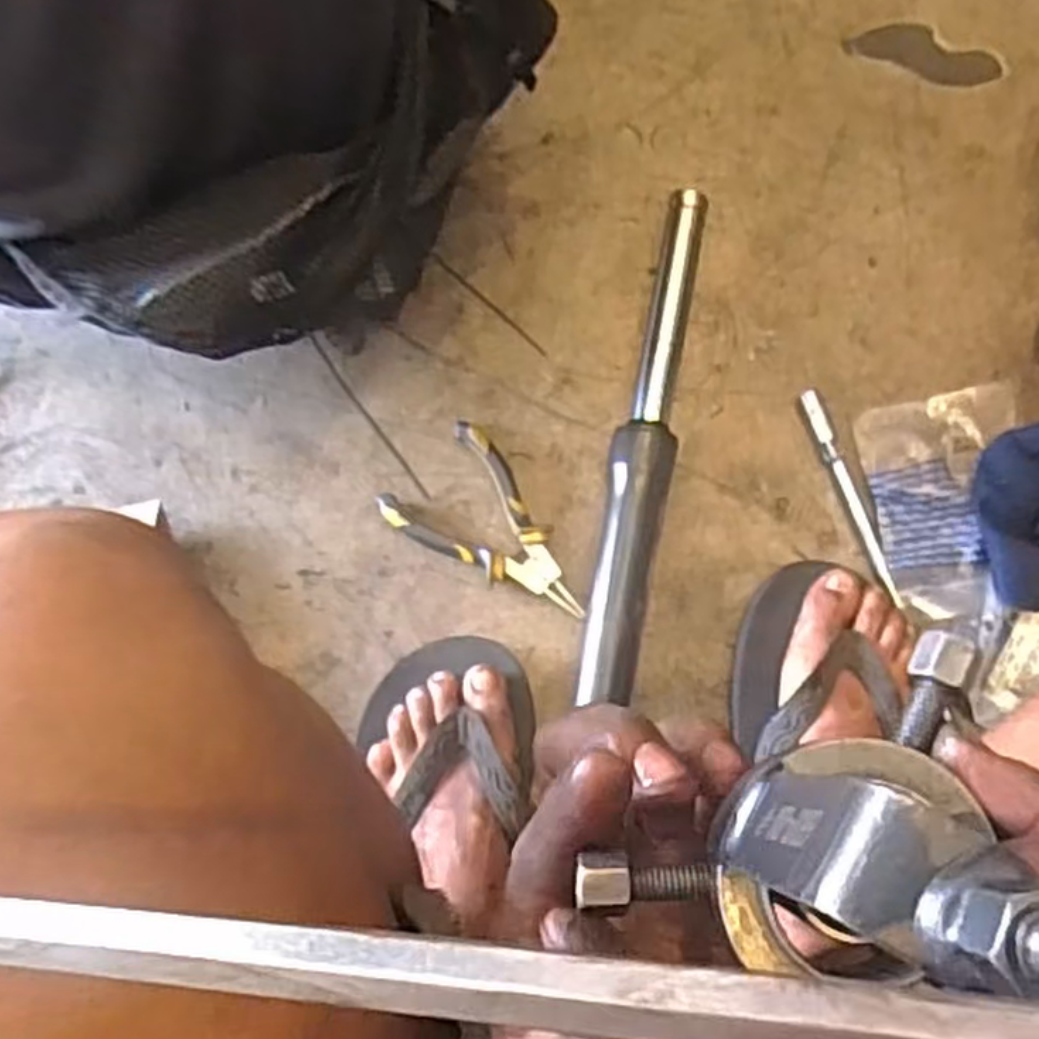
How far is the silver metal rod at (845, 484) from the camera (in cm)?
64.2
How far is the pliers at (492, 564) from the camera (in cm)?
63.9
